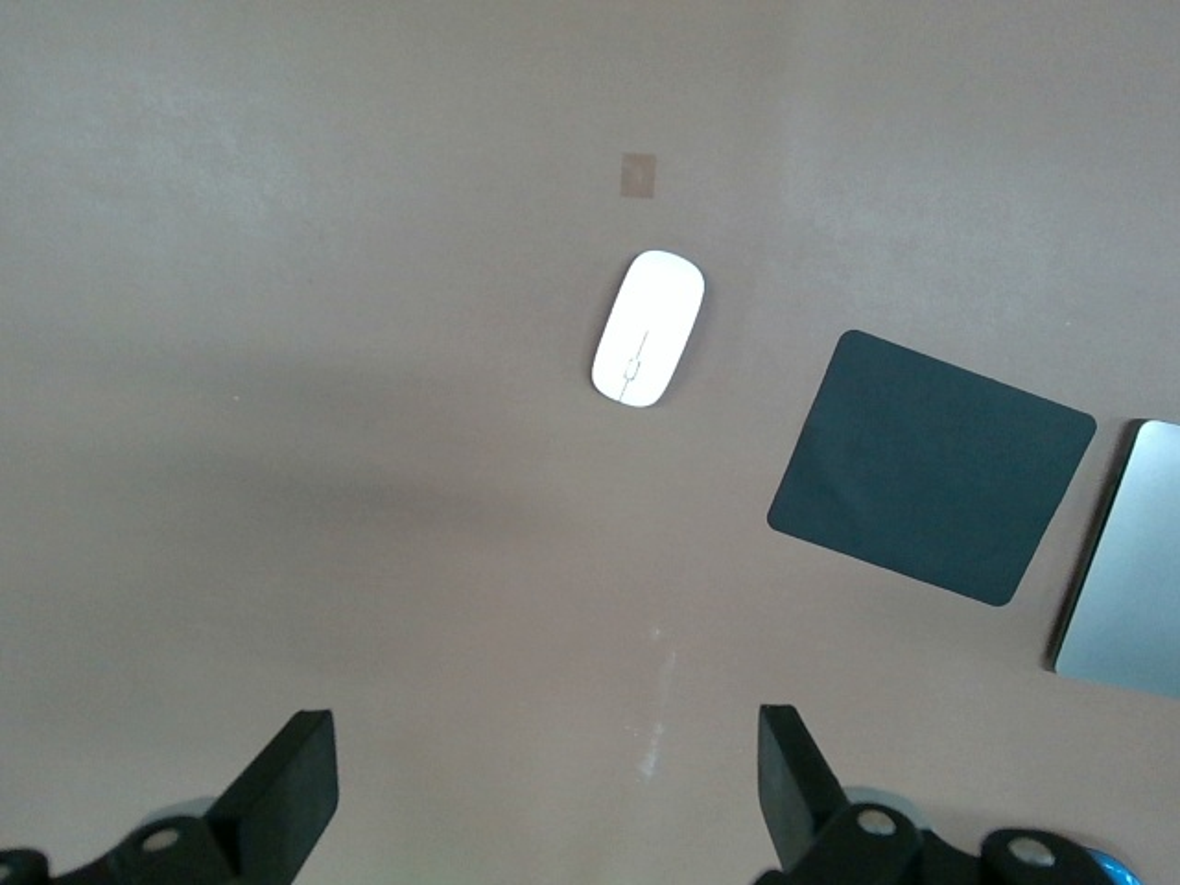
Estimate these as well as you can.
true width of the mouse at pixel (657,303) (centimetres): 5.8
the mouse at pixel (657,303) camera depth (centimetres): 51.6
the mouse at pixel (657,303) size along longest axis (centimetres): 11.4
